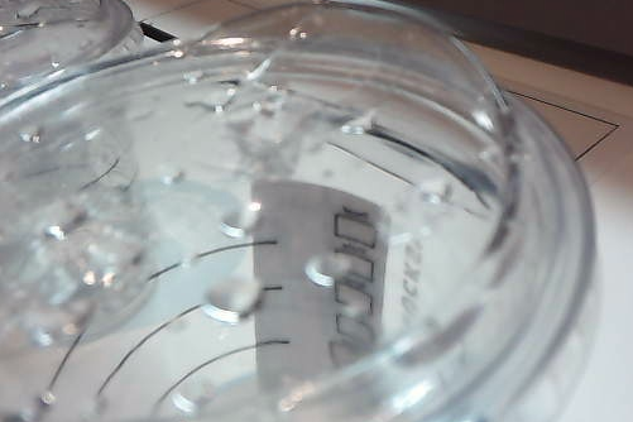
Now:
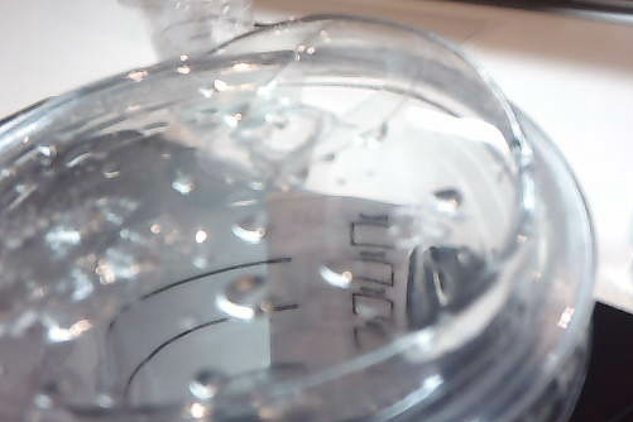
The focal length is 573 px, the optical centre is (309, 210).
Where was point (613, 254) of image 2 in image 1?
out of view
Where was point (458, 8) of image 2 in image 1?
[567, 75]
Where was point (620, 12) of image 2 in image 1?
out of view
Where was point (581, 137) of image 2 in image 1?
out of view
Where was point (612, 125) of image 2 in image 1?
out of view
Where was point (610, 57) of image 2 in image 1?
out of view
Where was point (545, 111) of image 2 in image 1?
out of view
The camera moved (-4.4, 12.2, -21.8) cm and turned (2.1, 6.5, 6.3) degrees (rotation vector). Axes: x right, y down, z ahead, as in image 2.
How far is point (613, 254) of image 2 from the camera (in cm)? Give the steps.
Same point in image 1: out of view, so can't triangulate
Depth ≈ 28.3 cm
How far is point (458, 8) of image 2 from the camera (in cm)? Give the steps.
Same point in image 1: (567, 75)
Lens distortion: small
Corrected for the turn = (567, 75) rotated by (-2.1, -6.5, -6.3) degrees = (476, 79)
Shift in y = 79 - 8 = 71 px
Pixels from centre = 79 - 210 = -131 px
Depth = (focal length * move down - pixels from centre * move ahead) / shift = (573 * 12.2 - (-131) * (-21.8)) / 71 = (6990.6 - 2855.8) / 71 = 4134.8 / 71 = 58.2 cm
